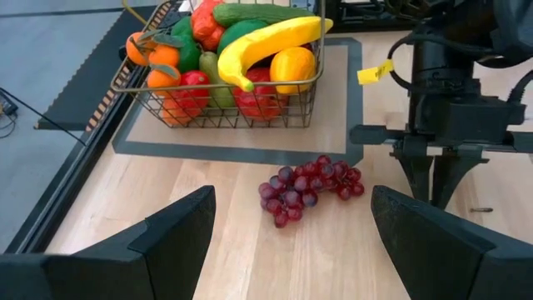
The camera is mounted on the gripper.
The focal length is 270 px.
To back the gripper away from the banana along the image's horizontal axis, should it move left or right?
=> Left.
Tell me if the fingertips are on the left or right side of the cucumber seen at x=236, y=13 as seen in the image.
=> Right.
Is the gripper's alignment error with respect to the basket seen at x=284, y=112 more than 1.4 cm? (Y/N)
=> Y.
Up or down: where is the basket seen at x=284, y=112 in the image relative to the cucumber?
=> Down.
Which direction on screen, down or up, brings the banana to the basket seen at x=284, y=112?
=> Down.
